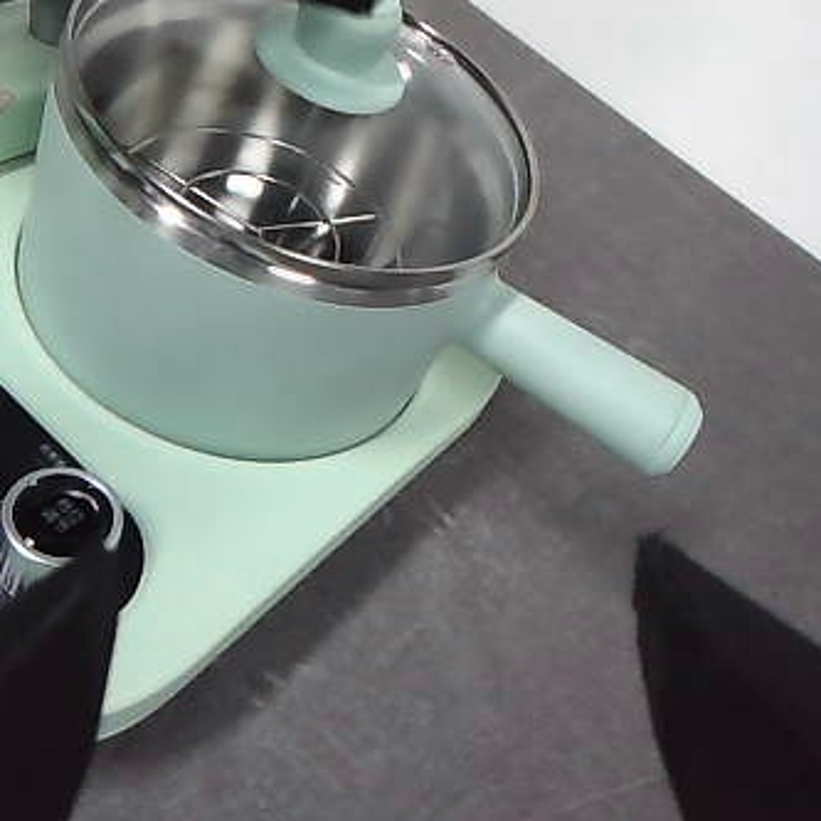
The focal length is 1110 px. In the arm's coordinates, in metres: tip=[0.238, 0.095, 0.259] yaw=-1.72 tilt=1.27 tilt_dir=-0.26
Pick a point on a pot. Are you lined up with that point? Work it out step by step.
Pot: at (203, 154)
Where the gripper would land if lowered straight down: below the image
Gap right in the image ≈ -0.021 m
Gap up in the image ≈ 0.272 m
Image right, in the arm's axes = (cos(yaw), sin(yaw)) = (cos(-1.72), sin(-1.72)) = (-0.149, -0.989)
Image up, in the arm's axes = (-sin(yaw), cos(yaw)) = (0.989, -0.149)
Move = gap right · image right + gap up · image up = -0.021 · (-0.149, -0.989) + 0.272 · (0.989, -0.149) = (0.272, -0.020) m
New position = tip + move = (0.238, 0.095) + (0.272, -0.020) = (0.510, 0.075) m
Distance to move = √(0.272² + (-0.020)²) = 0.273 m
Lined up (within 0.02 m)? 0.273 ≥ 0.02, so no
